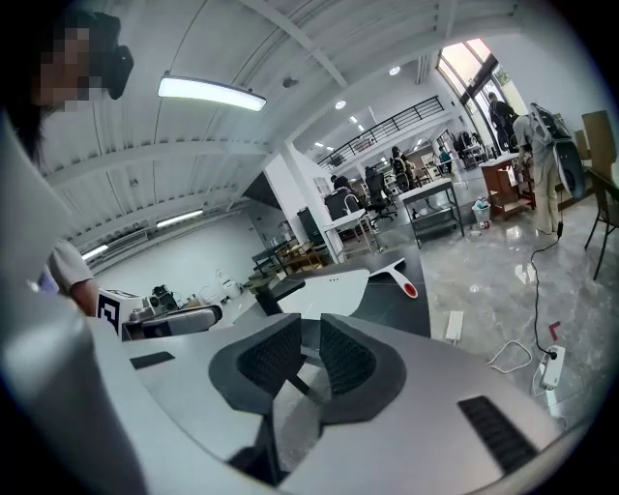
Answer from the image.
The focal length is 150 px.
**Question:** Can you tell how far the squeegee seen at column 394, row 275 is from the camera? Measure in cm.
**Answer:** That's 39.8 centimeters.

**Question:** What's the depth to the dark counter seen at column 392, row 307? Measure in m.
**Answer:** That's 0.323 meters.

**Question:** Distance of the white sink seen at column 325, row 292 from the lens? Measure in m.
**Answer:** Somewhere near 0.592 meters.

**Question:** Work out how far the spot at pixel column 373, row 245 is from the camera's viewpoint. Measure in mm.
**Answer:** I'd estimate 2581 millimeters.

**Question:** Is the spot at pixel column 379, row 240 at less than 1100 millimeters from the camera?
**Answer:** no

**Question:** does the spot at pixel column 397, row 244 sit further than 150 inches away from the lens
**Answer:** no

